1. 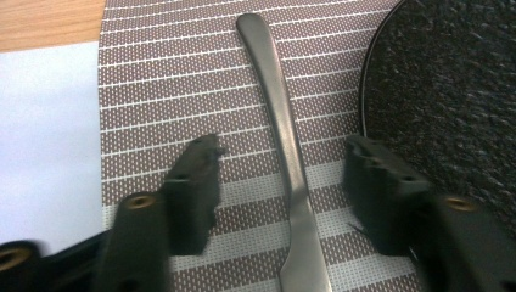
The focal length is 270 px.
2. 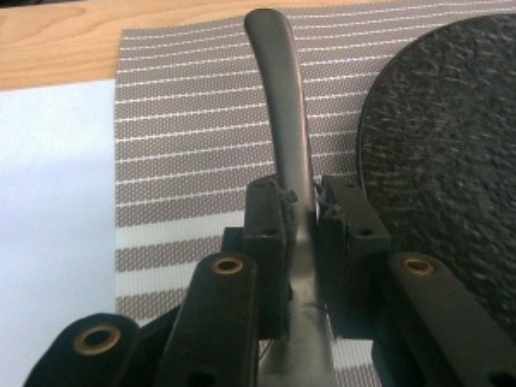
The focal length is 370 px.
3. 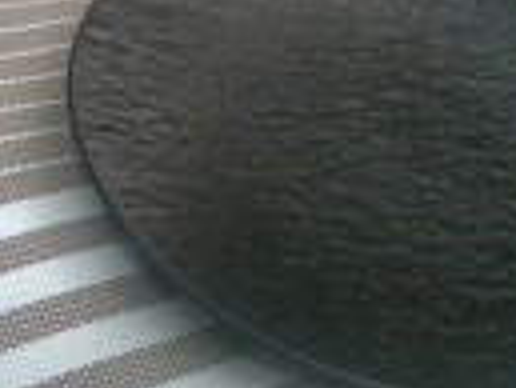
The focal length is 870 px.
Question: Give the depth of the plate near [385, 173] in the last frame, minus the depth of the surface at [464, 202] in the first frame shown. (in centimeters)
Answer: 21.6 cm

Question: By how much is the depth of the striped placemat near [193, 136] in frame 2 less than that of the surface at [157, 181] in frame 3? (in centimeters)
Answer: 4.1 cm

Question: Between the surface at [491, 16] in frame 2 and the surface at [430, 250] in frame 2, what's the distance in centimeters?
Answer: 14.9 cm

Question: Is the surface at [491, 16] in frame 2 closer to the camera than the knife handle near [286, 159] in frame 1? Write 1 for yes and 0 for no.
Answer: 0

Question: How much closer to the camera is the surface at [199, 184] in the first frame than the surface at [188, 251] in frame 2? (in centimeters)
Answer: 10.5 cm

